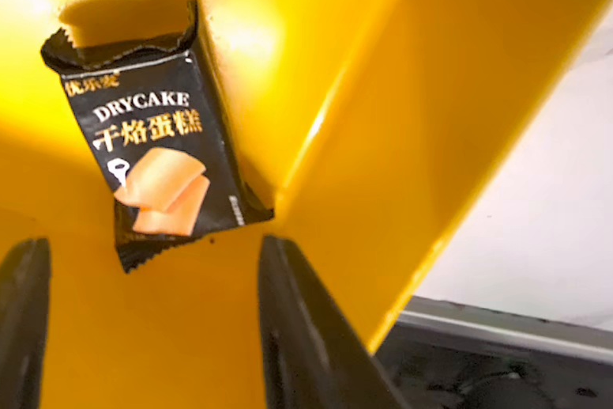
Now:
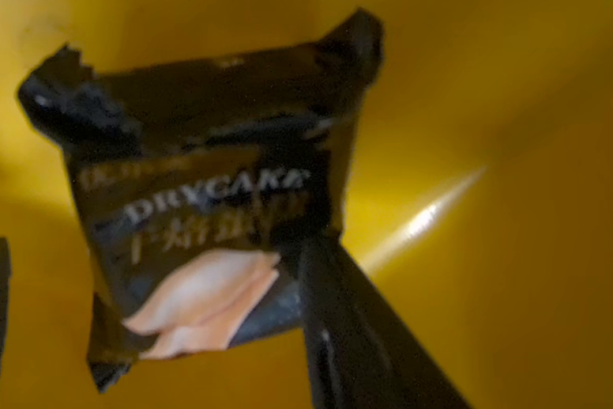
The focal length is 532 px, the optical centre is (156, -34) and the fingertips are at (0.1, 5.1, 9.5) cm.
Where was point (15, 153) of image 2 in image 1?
[45, 132]
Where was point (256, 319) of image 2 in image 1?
[206, 214]
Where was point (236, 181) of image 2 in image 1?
[149, 98]
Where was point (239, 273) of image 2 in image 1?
[179, 170]
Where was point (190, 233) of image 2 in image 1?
[136, 132]
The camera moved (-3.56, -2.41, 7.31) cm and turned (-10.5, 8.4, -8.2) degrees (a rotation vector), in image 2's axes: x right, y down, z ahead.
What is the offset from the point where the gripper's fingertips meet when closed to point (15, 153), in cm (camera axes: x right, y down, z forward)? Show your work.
In image 1: (45, 132)
Lens distortion: small
Without the rotation = (45, 132) rotated by (10.5, -8.4, 8.2) degrees = (-50, 12)
Disparity in y = 12 - 153 = -141 px
Pixels from centre = 12 - (-34) = 46 px
Depth = (focal length * move down - pixels from centre * move ahead) / disparity = (532 * (-2.41) - 46 * 7.31) / (-141) = (-1282.12 - 336.26) / (-141) = -1618.38 / (-141) = 11.5 cm
Right of the camera ≈ -3.1 cm
Down from the camera ≈ 3.8 cm
Offset = (right, down, depth) - fingertips = (-3.1, 3.8, 11.5) - (0.1, 5.1, 9.5) = (-3.2, -1.3, 2.0) cm
Between the fingers? no
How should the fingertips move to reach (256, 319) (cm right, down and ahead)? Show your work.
In image 1: (206, 214)
Lens distortion: small
Without the rotation = (206, 214) rotated by (10.5, -8.4, 8.2) degrees = (100, 103)
Disparity in y = 103 - 319 = -216 px
Pixels from centre = 103 - (-34) = 137 px
Depth = (focal length * move down - pixels from centre * move ahead) / disparity = (532 * (-2.41) - 137 * 7.31) / (-216) = (-1282.12 - 1001.47) / (-216) = -2283.59 / (-216) = 10.6 cm
Right of the camera ≈ 2.0 cm
Down from the camera ≈ 6.6 cm
Offset = (right, down, depth) - fingertips = (2.0, 6.6, 10.6) - (0.1, 5.1, 9.5) = (1.9, 1.5, 1.1) cm
Between the fingers? no
